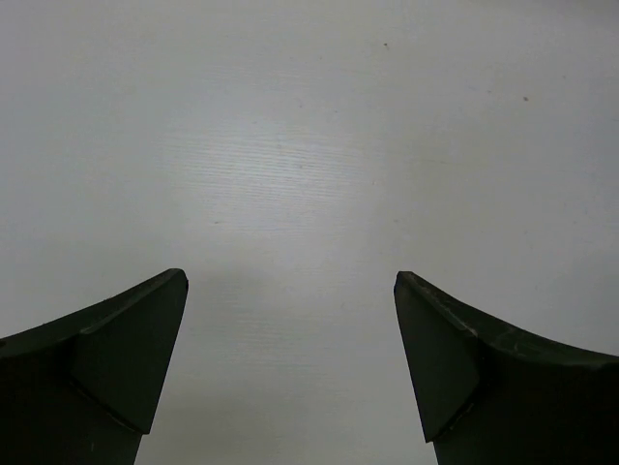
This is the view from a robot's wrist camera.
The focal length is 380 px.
- How far does the camera sit from the spot at (313, 193)? Reply in plain English.
- 44.3cm.
- Who's closer to the camera, the spot at (579, 76) or the spot at (183, 162)? Reply in plain English.
- The spot at (183, 162) is closer.
- Which one is closer to the lens, the spot at (116, 375) or the spot at (562, 115), in this image? Reply in plain English.
- I'd say the spot at (116, 375).
